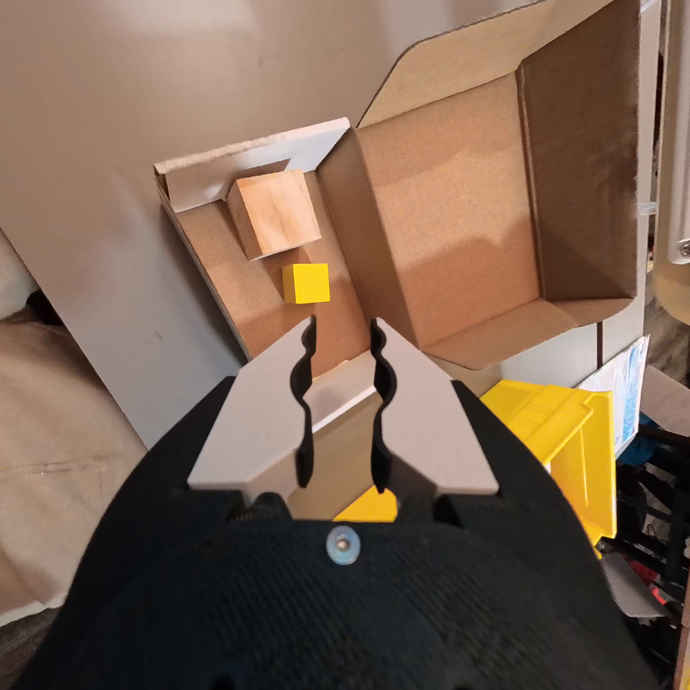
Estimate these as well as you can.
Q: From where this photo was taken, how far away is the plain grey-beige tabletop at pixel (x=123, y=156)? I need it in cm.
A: 15.7 centimetres.
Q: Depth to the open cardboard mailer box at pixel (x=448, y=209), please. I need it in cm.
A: 18.5 centimetres.
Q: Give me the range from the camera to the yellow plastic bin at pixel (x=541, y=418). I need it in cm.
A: 27.4 centimetres.
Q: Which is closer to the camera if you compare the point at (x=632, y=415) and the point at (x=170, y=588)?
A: The point at (x=170, y=588).
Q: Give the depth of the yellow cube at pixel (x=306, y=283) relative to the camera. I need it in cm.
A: 19.1 centimetres.
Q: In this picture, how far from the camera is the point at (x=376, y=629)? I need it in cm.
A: 4.1 centimetres.
